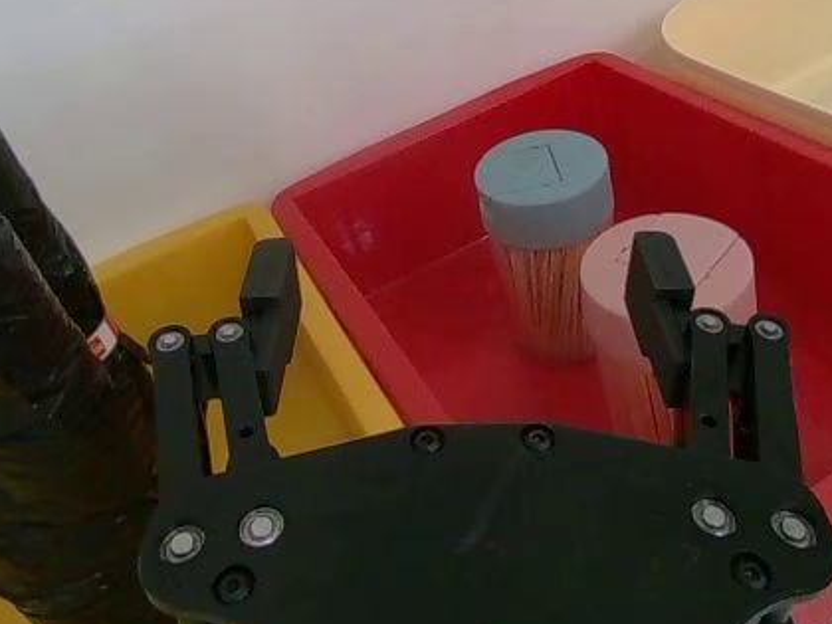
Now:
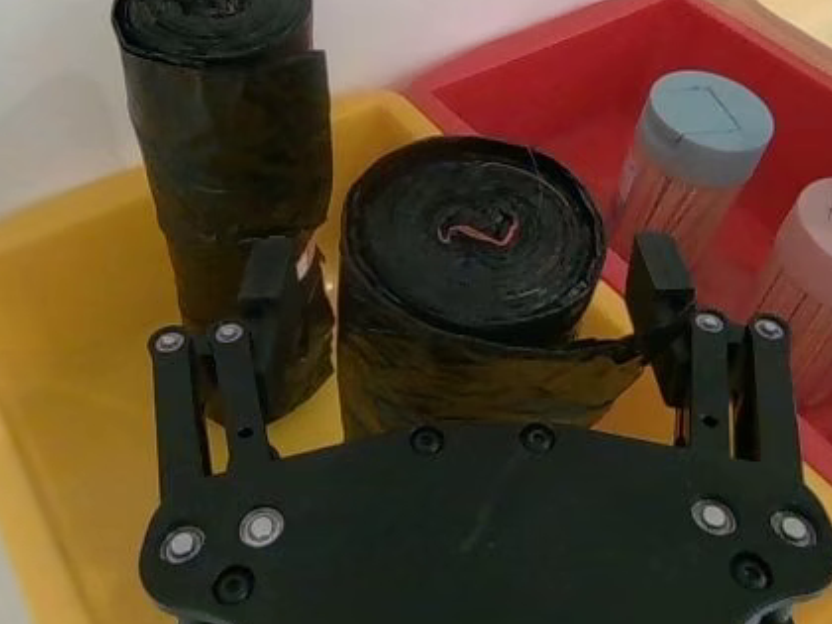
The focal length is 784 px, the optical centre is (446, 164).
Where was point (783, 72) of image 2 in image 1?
[690, 114]
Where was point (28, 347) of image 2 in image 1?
out of view
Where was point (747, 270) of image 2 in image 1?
hidden
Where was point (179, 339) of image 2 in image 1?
on the gripper
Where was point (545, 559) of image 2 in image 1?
on the gripper
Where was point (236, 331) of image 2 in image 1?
on the gripper
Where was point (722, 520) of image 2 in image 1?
on the gripper
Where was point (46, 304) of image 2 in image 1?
out of view
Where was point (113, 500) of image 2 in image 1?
out of view
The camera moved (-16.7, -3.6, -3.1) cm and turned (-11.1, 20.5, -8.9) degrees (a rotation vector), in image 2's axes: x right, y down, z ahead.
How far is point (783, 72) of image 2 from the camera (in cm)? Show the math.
Match in image 1: (690, 114)
Lens distortion: small
Without the rotation = (690, 114) rotated by (11.1, -20.5, 8.9) degrees = (421, -21)
Disparity in x = 421 - 783 = -362 px
Pixels from centre = 421 - 446 = -25 px
Depth = (focal length * move right - pixels from centre * move ahead) / disparity = (784 * (-16.7) - (-25) * (-3.1)) / (-362) = (-13092.8 - 77.5) / (-362) = -13170.3 / (-362) = 36.4 cm
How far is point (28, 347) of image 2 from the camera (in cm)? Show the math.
Match in image 1: out of view, so can't triangulate
Estimated depth: about 26.1 cm
